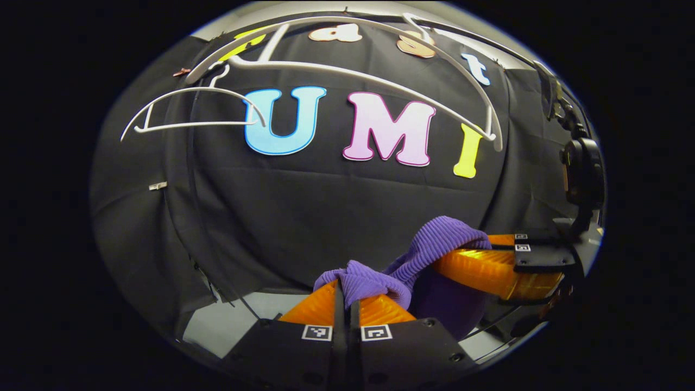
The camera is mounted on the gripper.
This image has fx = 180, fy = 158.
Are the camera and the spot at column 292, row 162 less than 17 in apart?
No
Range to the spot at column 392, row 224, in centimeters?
62.0 cm
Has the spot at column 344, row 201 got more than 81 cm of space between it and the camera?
No
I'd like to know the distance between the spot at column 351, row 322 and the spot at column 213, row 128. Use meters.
0.758 m
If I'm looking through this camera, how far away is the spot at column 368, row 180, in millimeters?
562 mm
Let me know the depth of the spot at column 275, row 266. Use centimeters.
65.9 cm
